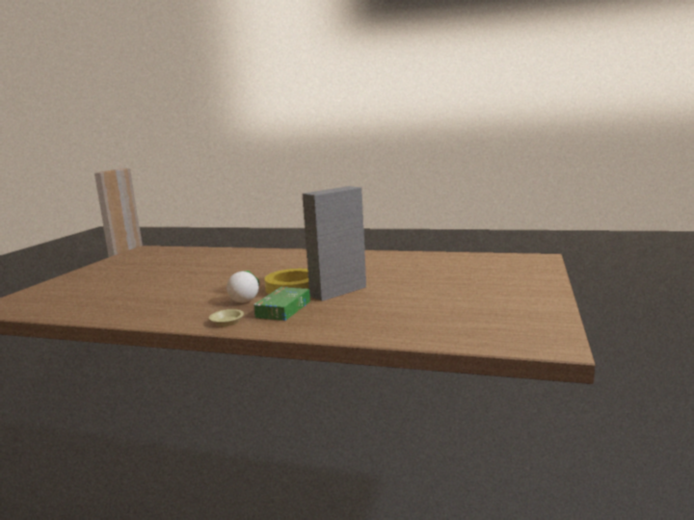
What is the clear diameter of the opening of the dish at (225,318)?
4.7 cm.
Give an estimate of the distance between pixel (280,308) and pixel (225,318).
10.2 cm.
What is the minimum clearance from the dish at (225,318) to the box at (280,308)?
1.8 cm.
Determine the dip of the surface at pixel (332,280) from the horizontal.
90°.
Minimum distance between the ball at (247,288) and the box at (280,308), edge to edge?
3.6 cm.
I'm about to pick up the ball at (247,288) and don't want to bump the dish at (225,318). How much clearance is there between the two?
4.5 cm.
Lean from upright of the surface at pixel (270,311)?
1°.
